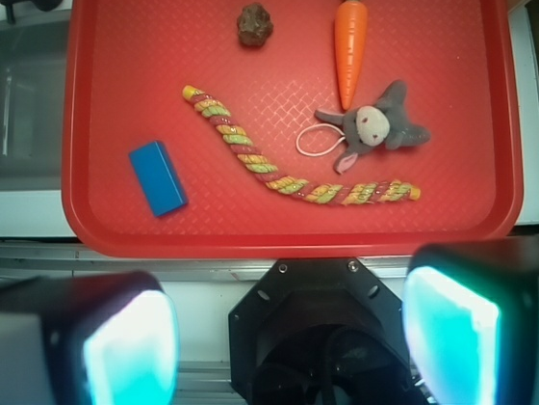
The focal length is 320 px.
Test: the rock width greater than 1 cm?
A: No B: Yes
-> B
